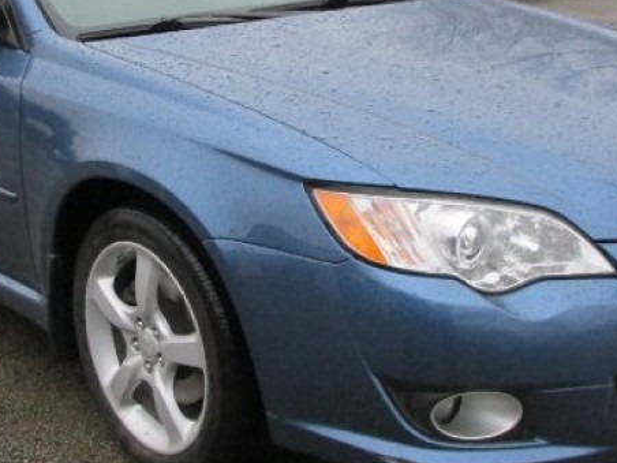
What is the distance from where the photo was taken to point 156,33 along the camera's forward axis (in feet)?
10.7

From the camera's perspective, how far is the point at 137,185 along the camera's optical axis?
9.13 ft

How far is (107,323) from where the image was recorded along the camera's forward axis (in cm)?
308

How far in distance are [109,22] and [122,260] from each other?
2.50 feet

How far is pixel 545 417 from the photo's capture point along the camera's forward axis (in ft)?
8.02

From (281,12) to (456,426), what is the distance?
1558mm

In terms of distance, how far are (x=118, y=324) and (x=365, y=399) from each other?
2.69 ft

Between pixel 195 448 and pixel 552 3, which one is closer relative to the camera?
pixel 195 448

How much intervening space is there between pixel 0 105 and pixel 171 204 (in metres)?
0.83

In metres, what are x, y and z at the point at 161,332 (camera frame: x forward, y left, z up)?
(2.89, 0.37, -0.25)

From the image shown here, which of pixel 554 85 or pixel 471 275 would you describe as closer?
pixel 471 275

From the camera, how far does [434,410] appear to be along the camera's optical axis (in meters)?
2.47

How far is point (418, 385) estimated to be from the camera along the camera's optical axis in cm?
243

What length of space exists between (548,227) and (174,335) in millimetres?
977

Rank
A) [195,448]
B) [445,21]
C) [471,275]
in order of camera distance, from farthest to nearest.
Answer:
1. [445,21]
2. [195,448]
3. [471,275]

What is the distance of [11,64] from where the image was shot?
10.6 ft

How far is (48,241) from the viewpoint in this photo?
10.3ft

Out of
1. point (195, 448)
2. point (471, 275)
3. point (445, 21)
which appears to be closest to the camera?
point (471, 275)

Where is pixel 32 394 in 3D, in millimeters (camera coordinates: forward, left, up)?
(3510, 843, -493)

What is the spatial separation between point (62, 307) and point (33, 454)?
0.40 m

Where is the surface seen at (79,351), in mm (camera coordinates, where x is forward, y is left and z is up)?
(3229, 642, -336)

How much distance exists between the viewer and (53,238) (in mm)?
3114
